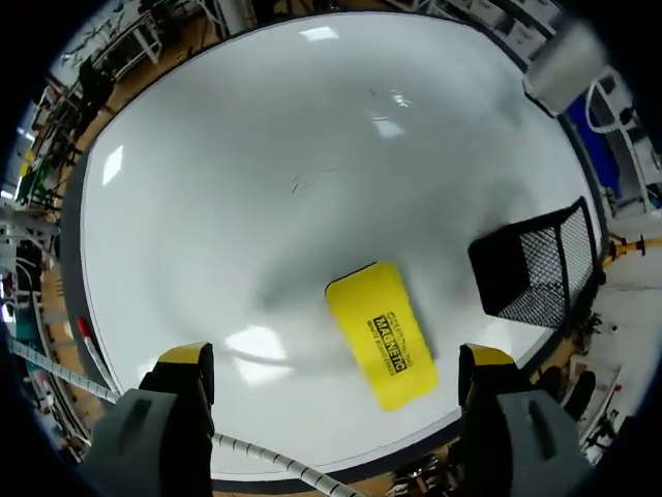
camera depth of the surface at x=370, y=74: 0.180 metres
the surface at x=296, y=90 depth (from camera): 0.175 metres
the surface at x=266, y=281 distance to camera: 0.160 metres
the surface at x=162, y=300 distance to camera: 0.154 metres
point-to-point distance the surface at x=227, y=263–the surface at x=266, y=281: 0.037 metres
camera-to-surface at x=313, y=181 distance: 0.167 metres
